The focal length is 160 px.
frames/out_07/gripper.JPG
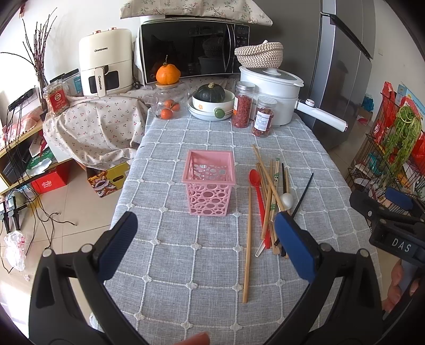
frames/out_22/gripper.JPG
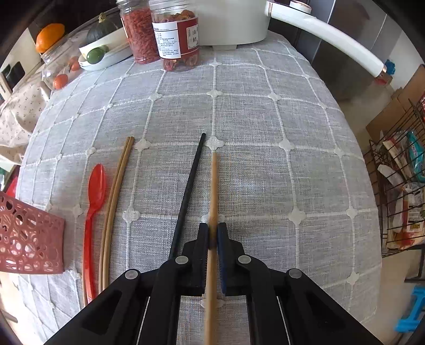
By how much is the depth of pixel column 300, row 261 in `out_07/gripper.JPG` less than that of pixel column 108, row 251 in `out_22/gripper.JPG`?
0.052 meters

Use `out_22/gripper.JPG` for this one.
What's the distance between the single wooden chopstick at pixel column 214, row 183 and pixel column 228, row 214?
0.028 meters

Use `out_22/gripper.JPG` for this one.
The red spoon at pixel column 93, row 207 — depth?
0.129 meters

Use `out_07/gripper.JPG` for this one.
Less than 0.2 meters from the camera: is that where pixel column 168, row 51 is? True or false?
False

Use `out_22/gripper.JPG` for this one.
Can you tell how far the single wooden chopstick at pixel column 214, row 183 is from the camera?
0.139 meters

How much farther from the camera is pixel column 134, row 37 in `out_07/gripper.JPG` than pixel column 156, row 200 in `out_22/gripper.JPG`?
0.355 meters

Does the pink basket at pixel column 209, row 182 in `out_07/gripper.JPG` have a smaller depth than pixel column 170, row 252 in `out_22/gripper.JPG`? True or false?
False

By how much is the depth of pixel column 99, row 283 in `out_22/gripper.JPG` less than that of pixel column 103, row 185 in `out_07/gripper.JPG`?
0.545 meters

